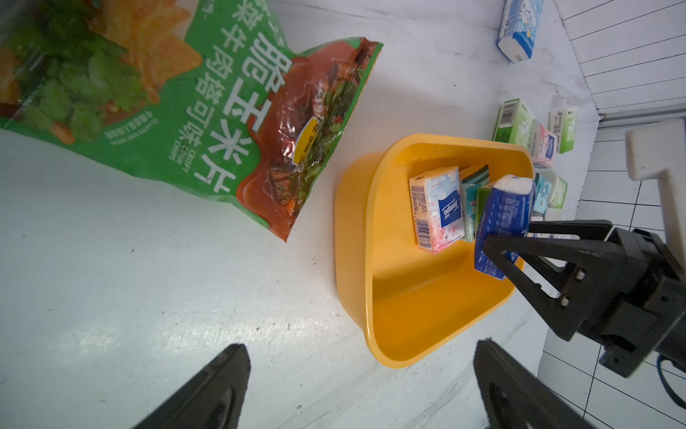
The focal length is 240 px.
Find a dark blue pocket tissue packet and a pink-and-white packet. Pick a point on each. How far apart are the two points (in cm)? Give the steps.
Dark blue pocket tissue packet: pixel (505, 211), depth ~ 19.4 cm
Pink-and-white packet: pixel (438, 208), depth ~ 23.5 cm
Offset in the image plane ~ 4.0 cm
Depth offset = 23.5 - 19.4 = 4.1 cm
Total distance = sqrt(offset in the image plane**2 + depth offset**2) = sqrt(4.0**2 + 4.1**2) = 5.7 cm
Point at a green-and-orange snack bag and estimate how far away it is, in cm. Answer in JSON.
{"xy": [185, 111], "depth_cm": 10.6}
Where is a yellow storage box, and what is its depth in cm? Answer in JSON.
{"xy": [408, 300], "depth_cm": 25.9}
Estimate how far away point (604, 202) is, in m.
0.627
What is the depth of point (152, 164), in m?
0.114
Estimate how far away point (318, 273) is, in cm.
20.5
